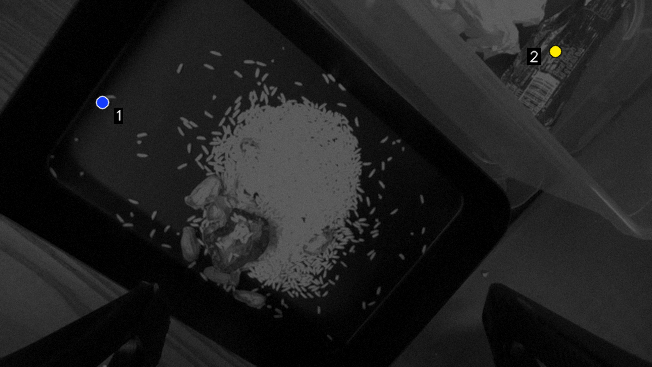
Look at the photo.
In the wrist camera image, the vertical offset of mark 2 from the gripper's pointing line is 5.6 cm up.
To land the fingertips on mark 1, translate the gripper 14.1 cm left, 2.8 cm up and 13.7 cm forward.
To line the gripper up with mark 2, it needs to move 15.3 cm right.
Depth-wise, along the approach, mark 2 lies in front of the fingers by 16.4 cm.
